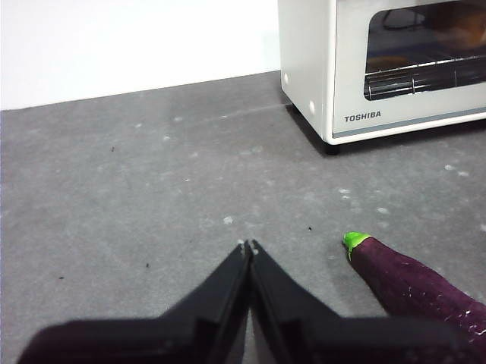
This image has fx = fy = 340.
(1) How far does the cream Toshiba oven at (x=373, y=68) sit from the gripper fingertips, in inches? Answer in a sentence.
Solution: The separation between the fingertips and the cream Toshiba oven at (x=373, y=68) measures 11.8 in.
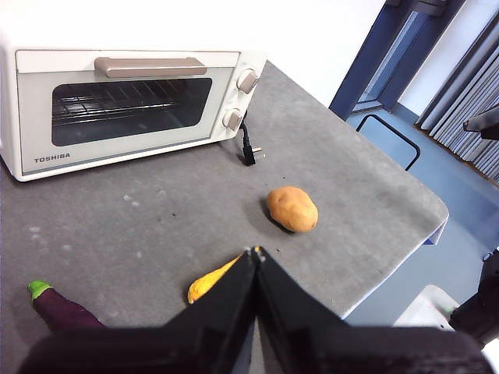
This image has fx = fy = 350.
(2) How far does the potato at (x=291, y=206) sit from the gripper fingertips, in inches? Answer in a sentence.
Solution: The separation between the fingertips and the potato at (x=291, y=206) measures 16.7 in.
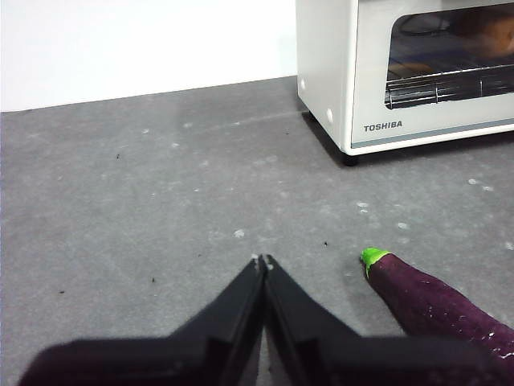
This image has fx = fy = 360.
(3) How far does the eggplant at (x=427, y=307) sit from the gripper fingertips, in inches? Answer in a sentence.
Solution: The separation between the fingertips and the eggplant at (x=427, y=307) measures 5.6 in.
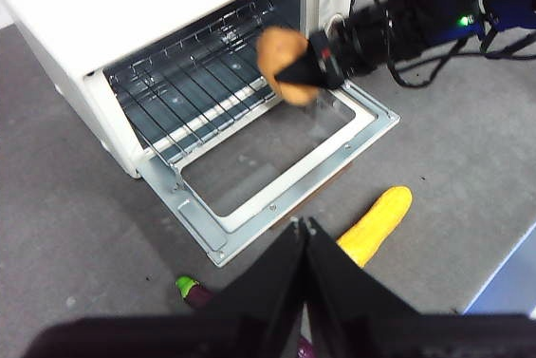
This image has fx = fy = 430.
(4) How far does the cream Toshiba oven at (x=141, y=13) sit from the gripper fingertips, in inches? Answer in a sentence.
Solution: The separation between the fingertips and the cream Toshiba oven at (x=141, y=13) measures 14.2 in.
